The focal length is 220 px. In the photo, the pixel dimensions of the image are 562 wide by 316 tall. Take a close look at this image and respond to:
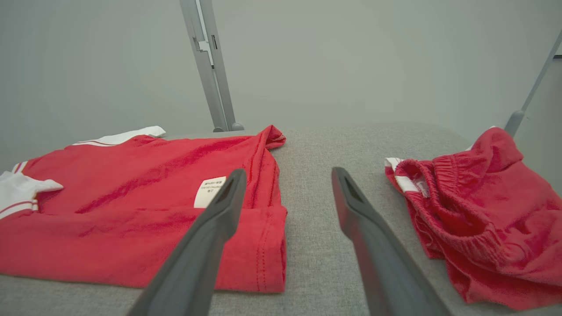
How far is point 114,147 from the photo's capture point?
36.3 centimetres

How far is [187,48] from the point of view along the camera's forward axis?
583 millimetres

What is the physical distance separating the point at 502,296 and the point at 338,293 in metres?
0.10

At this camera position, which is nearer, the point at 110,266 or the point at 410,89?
the point at 110,266

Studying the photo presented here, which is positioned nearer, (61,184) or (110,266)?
(110,266)

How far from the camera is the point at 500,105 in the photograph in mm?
666

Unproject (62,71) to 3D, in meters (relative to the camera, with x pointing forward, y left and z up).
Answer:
(0.614, 0.650, 0.258)

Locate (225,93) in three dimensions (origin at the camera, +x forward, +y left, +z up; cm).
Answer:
(66.4, 16.9, 19.8)

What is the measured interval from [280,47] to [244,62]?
0.11 meters

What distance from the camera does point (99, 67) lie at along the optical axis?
609 millimetres

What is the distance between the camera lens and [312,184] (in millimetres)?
252

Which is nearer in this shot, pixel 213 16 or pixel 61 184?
pixel 61 184

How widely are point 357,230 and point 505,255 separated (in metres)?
0.12

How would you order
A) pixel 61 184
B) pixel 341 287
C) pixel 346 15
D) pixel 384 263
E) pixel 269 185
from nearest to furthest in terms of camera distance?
1. pixel 384 263
2. pixel 341 287
3. pixel 269 185
4. pixel 61 184
5. pixel 346 15

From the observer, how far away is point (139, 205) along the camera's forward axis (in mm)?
233

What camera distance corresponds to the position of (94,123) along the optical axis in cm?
70.8

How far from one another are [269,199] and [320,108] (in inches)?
20.80

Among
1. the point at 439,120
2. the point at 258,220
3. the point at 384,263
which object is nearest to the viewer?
the point at 384,263

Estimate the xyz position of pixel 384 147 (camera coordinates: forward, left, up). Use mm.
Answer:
(317, -152, 16)

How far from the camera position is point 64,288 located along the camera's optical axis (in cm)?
16.9

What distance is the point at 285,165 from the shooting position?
28.7cm

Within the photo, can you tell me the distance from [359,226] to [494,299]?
140mm

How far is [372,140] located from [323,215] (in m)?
0.18
